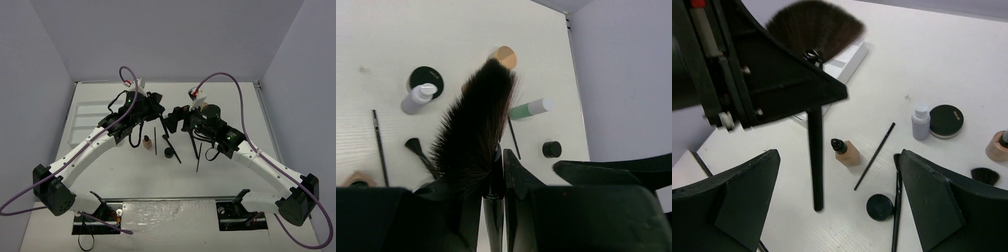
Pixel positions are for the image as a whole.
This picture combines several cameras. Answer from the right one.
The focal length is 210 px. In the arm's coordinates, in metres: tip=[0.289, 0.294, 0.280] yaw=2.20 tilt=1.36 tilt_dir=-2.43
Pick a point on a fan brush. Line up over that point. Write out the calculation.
Fan brush: at (815, 24)
Spot straight below the gripper: (892, 201)
Error right in the image ≈ -0.002 m
Error up in the image ≈ 0.088 m
Image right, in the arm's axes = (cos(yaw), sin(yaw)) = (cos(2.20), sin(2.20)) = (-0.589, 0.808)
Image up, in the arm's axes = (-sin(yaw), cos(yaw)) = (-0.808, -0.589)
Move = error right × image right + error up × image up = -0.002 × (-0.589, 0.808) + 0.088 × (-0.808, -0.589) = (-0.070, -0.053) m
Target = tip + move = (0.289, 0.294) + (-0.070, -0.053) = (0.219, 0.241) m
Distance to move = √((-0.070)² + (-0.053)²) = 0.088 m
Lined up before the move (within 0.02 m)? 0.088 ≥ 0.02, so no
